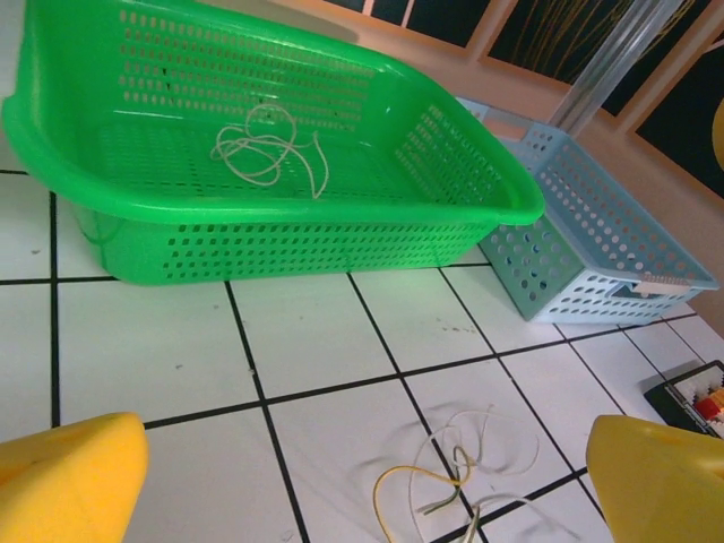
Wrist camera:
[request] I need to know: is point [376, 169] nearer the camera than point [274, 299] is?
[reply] No.
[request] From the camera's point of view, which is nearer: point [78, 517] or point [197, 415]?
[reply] point [78, 517]
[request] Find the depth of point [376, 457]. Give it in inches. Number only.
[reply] 10.3
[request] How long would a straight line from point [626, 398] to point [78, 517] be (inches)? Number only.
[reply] 17.1
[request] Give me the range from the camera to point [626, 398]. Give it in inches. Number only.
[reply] 15.5
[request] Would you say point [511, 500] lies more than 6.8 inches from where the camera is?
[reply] Yes.
